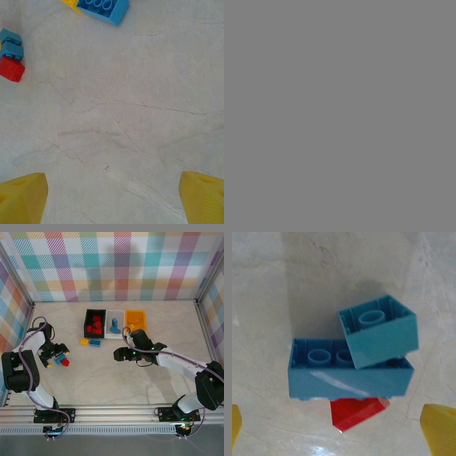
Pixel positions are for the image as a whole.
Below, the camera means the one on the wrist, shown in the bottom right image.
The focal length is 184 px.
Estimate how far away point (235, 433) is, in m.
0.089
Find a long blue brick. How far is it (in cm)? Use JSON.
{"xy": [350, 374], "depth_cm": 9.0}
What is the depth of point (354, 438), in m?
0.171
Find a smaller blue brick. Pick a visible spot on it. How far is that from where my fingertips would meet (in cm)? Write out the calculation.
Where the fingertips would meet: at (330, 413), depth ~ 9.3 cm
Smaller blue brick: at (378, 330), depth ~ 7.9 cm
Forward = object depth - fingertip depth = 7.9 - 9.3 = -1.4 cm
Right of the fingertips ~ 2.1 cm
Down from the fingertips ~ -4.1 cm
Distance = sqrt(forward**2 + right**2 + down**2) = sqrt((-1.4)**2 + 2.1**2 + (-4.1)**2) = 4.8 cm
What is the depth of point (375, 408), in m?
0.106
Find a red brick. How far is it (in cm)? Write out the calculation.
Pixel: (359, 411)
Opposite edges: (331, 416), (382, 411)
Span in the image = sqrt((382 - 331)**2 + (416 - 411)**2) = 51 px
True span ~ 3.1 cm
Distance from the camera = focal length * true span / span in the image = 184 * 3.1 / 51 = 11.2 cm
